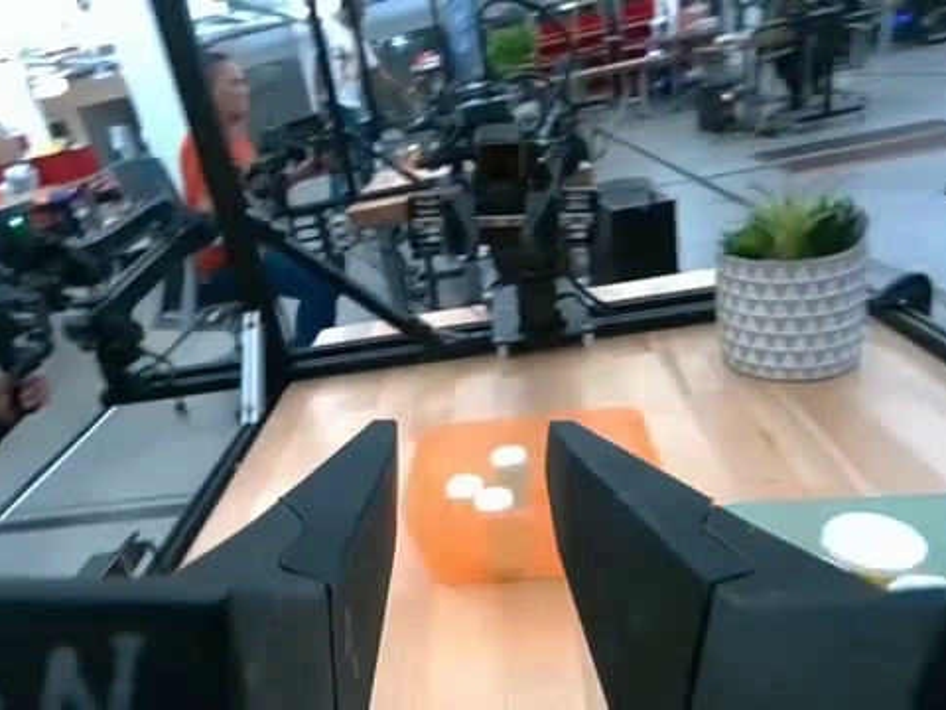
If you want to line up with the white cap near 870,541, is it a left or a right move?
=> right
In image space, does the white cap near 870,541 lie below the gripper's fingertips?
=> yes
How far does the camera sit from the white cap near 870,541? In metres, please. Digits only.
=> 0.35
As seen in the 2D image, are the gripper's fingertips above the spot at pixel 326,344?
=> no
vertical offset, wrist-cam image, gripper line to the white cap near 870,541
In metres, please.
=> 0.16 down
